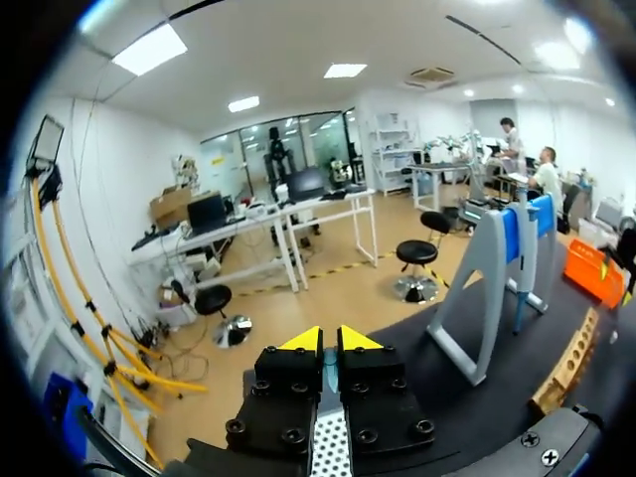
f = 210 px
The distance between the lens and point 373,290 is 1.73 meters.
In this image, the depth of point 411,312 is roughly 1.42 meters.
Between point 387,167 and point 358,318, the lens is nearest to point 358,318.
